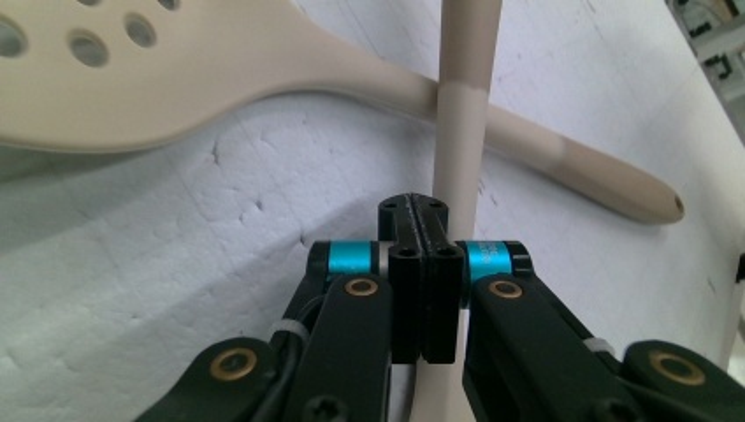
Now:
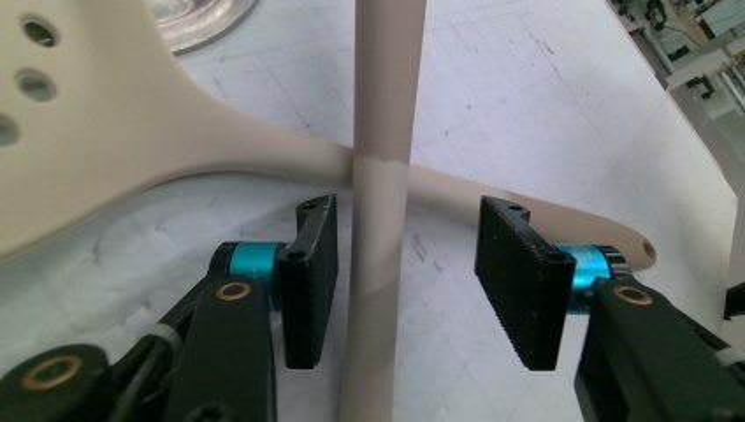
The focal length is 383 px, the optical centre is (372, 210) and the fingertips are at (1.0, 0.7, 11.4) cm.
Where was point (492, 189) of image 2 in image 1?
[550, 133]
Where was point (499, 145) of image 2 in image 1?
[546, 95]
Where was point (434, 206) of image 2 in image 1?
[501, 144]
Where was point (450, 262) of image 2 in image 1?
[504, 197]
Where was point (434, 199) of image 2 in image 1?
[504, 138]
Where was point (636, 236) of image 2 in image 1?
[668, 191]
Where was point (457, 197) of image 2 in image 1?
[521, 137]
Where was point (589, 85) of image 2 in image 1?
[627, 46]
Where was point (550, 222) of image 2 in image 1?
[595, 168]
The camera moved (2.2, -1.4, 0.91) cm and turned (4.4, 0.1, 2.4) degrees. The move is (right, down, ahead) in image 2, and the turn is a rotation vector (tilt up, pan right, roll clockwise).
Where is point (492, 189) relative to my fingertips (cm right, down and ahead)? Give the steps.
In image 1: (550, 133)
Lens distortion: small
Without the rotation = (550, 133) rotated by (-4.4, -0.1, -2.4) degrees = (544, 156)
Parallax in x = 544 − 492 = 52 px
Pixels from centre = 544 − 372 = 172 px
Depth = (focal length × move right − pixels from centre × move ahead) / parallax = (383 × 2.2 − 172 × 0.91) / 52 = (842.6 − 156.52) / 52 = 686.08 / 52 = 13.2 cm
Right of the camera = (x − centre x) × depth / focal length = (492 − 372) × 13.2 / 383 = 4.1 cm
Down from the camera = (y − centre y) × depth / focal length = (189 − 210) × 13.2 / 383 = -0.7 cm
From the fingertips = (right, down, depth) − fingertips = (4.1, -0.7, 13.2) − (1.0, 0.7, 11.4) = (3.1, -1.4, 1.8) cm
Is that point where the fingertips would close? no
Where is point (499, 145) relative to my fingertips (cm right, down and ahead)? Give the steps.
In image 1: (546, 95)
Lens distortion: small
Without the rotation = (546, 95) rotated by (-4.4, -0.1, -2.4) degrees = (537, 120)
Parallax in x = 537 − 499 = 38 px
Pixels from centre = 537 − 372 = 165 px
Depth = (focal length × move right − pixels from centre × move ahead) / parallax = (383 × 2.2 − 165 × 0.91) / 38 = (842.6 − 150.15) / 38 = 692.45 / 38 = 18.2 cm
Right of the camera = (x − centre x) × depth / focal length = (499 − 372) × 18.2 / 383 = 6.0 cm
Down from the camera = (y − centre y) × depth / focal length = (145 − 210) × 18.2 / 383 = -3.1 cm
From the fingertips = (right, down, depth) − fingertips = (6.0, -3.1, 18.2) − (1.0, 0.7, 11.4) = (5.0, -3.8, 6.8) cm
Is that point where the fingertips would close? no
